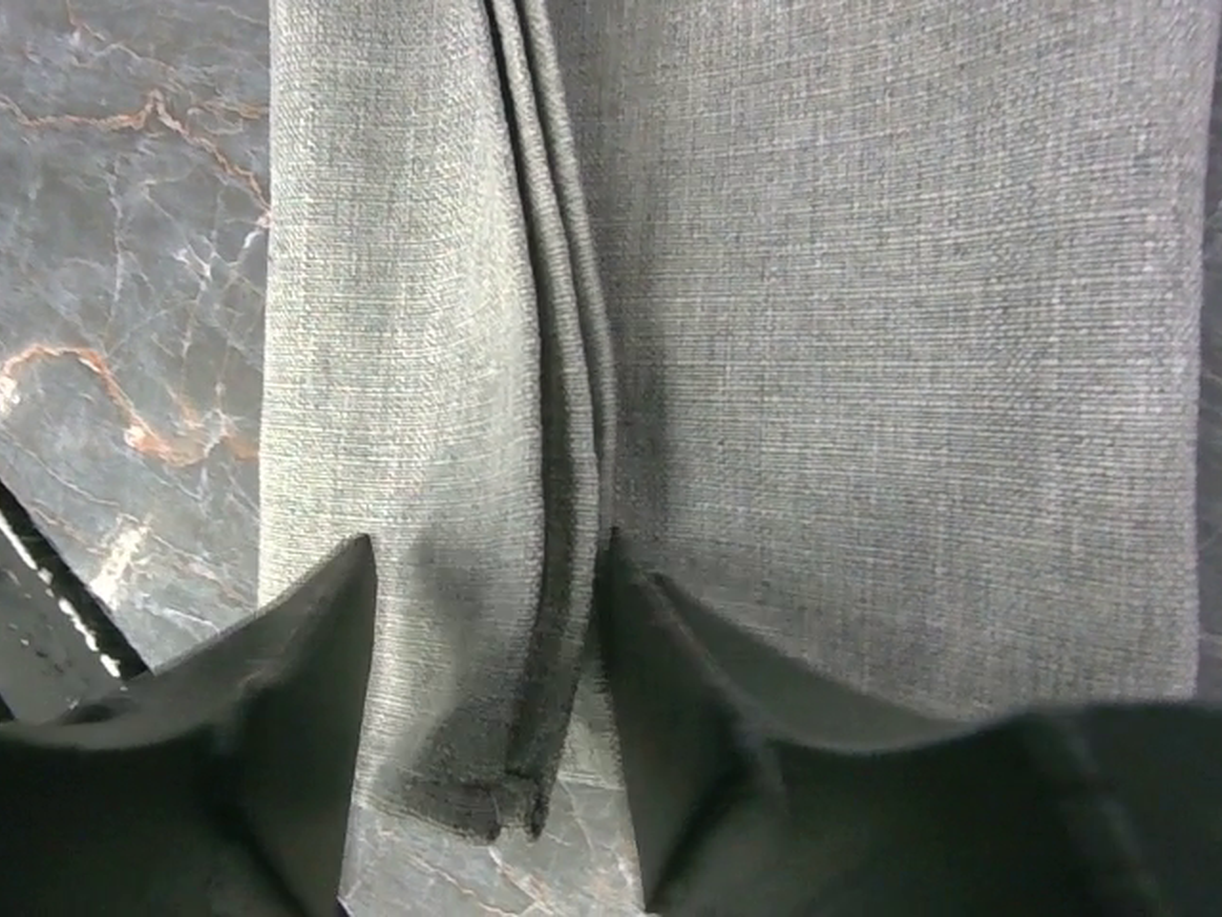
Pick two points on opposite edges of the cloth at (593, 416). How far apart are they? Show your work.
Actual size ~ 15.5 cm
Edge pixels: (264, 416), (1194, 416)
Size in pixels = 1194 - 264 = 930 px
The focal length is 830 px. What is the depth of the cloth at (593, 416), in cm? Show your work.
Depth = focal length * actual size / size in pixels = 830 * 15.5 / 930 = 13.8 cm
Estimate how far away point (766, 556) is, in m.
0.15
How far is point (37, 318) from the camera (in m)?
0.22
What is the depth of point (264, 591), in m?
0.18
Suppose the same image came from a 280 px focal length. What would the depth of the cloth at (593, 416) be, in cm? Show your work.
Depth = focal length * actual size / size in pixels = 280 * 15.5 / 930 = 4.7 cm
